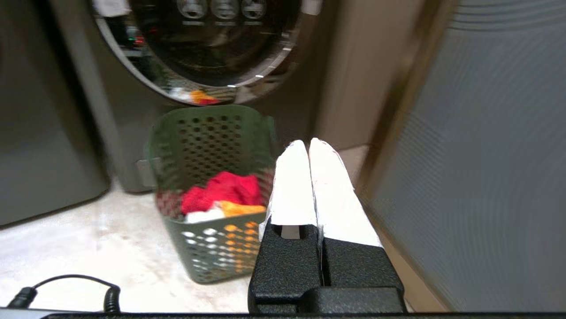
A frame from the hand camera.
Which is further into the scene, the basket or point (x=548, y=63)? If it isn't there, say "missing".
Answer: the basket
